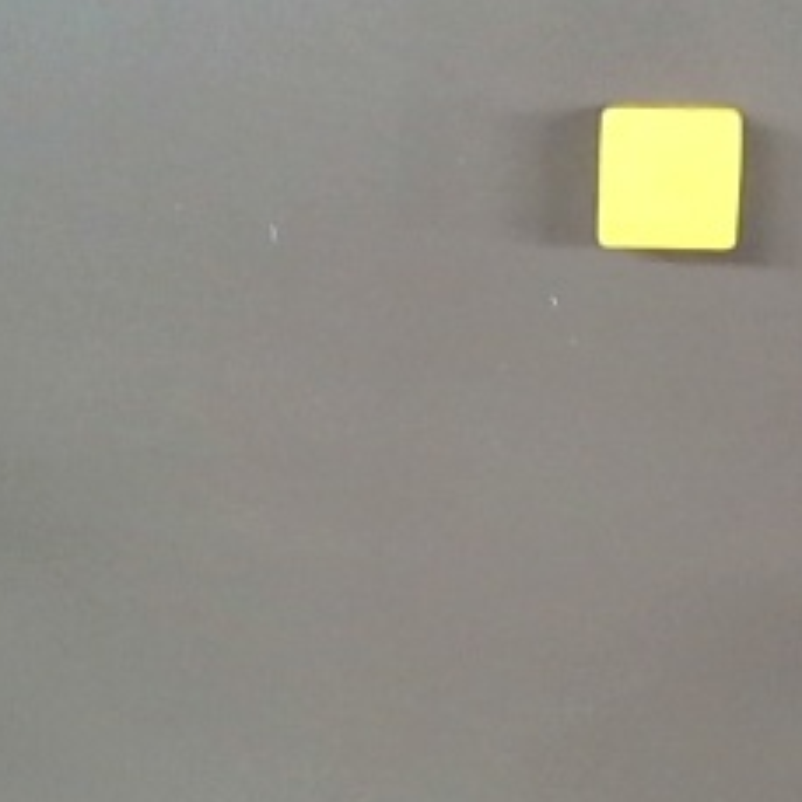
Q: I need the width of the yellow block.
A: 4.9 centimeters
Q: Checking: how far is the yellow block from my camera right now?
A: 47.5 centimeters
